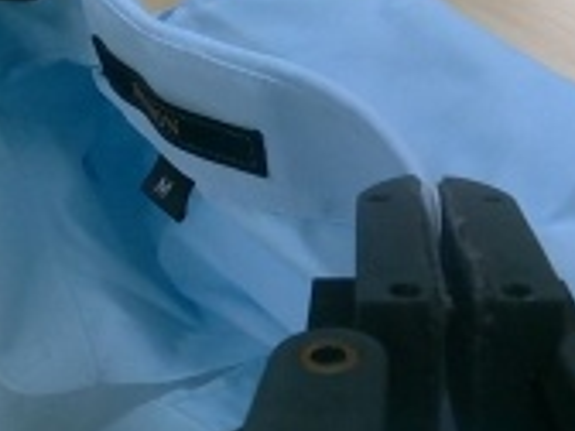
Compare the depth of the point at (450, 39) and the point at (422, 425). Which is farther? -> Between the point at (422, 425) and the point at (450, 39), the one that lies farther from the camera is the point at (450, 39).
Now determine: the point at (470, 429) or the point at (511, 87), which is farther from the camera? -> Of the point at (470, 429) and the point at (511, 87), the one sitting further away is the point at (511, 87).
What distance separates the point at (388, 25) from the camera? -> The depth of the point at (388, 25) is 35.6 cm.
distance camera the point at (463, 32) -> The depth of the point at (463, 32) is 34.7 cm.
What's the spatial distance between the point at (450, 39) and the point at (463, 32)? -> The direct distance between the point at (450, 39) and the point at (463, 32) works out to 0.8 cm.
